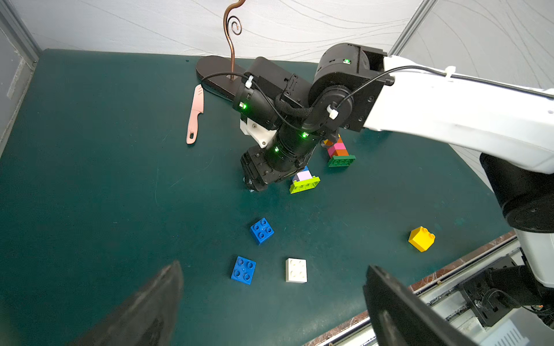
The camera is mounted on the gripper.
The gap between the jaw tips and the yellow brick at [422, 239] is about 0.447 m.
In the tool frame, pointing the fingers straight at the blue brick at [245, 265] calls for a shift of 0.046 m to the left and 0.186 m down.
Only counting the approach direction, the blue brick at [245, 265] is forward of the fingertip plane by 0.151 m.
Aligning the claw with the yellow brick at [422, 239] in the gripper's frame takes 0.310 m to the right and 0.220 m down.
